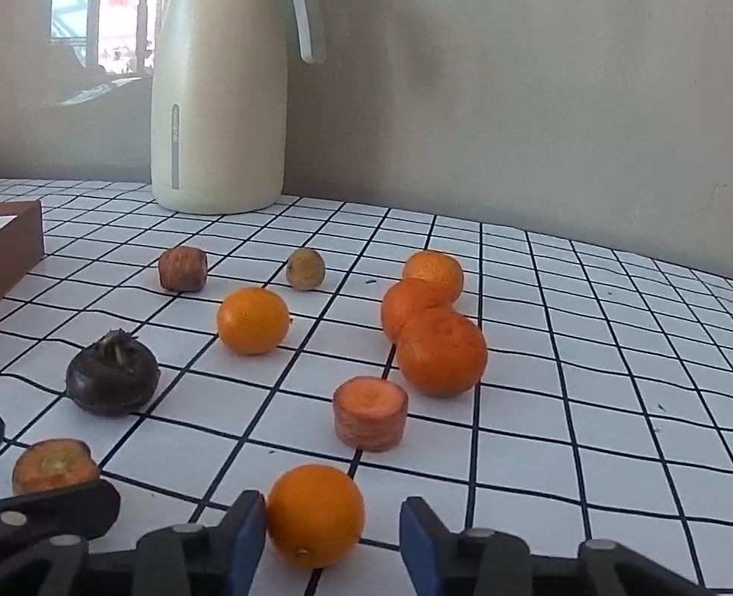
depth of the surface at (175,64)
Answer:
46.1cm.
Please tell me the depth of the surface at (677,170) as seen from the camera.
Answer:
53.4cm.
Which sits in front relative to the camera, the surface at (110,257) or the surface at (704,23)?
Answer:
The surface at (110,257).
Guess how far the surface at (588,530) is from the lens.
Answer:
18.8cm.
So how far is the surface at (588,530) from the surface at (472,339)?
Answer:
10.1cm.
